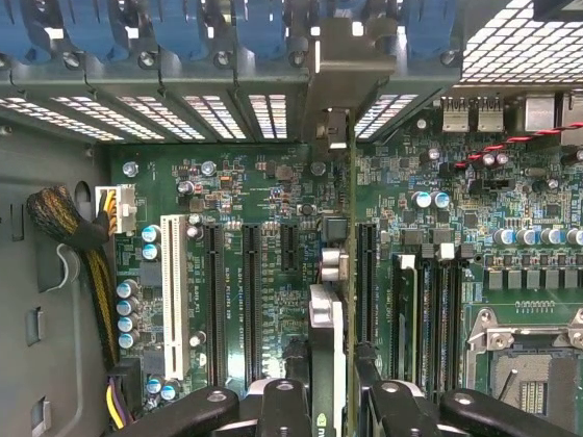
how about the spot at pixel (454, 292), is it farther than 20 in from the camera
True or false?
False
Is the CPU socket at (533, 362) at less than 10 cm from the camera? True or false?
False
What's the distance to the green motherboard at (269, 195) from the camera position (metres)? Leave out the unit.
0.221
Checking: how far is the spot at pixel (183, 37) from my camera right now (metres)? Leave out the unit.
0.101
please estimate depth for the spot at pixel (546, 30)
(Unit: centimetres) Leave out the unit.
12.9
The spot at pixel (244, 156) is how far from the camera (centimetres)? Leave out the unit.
22.1
